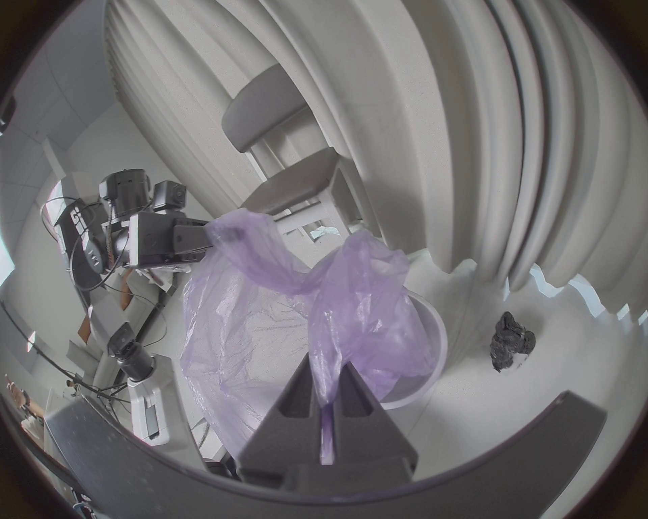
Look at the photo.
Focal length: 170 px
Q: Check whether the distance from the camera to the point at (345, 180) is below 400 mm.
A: no
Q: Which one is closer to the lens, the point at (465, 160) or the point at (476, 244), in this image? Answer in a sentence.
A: The point at (465, 160) is closer.
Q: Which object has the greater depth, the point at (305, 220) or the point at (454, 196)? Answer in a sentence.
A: My answer is the point at (305, 220).
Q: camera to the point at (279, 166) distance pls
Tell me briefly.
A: 775 mm or so.
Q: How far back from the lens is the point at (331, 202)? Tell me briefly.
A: Roughly 385 mm from the viewpoint.
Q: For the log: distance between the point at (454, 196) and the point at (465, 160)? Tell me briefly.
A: About 80 mm.
